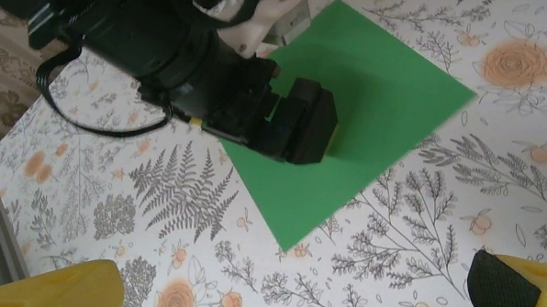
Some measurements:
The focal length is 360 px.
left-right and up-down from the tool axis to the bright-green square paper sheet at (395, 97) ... right: 8.7 centimeters; down: 2.7 centimeters
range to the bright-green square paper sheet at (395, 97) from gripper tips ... 24.1 centimeters
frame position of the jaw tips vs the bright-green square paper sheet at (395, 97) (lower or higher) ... lower
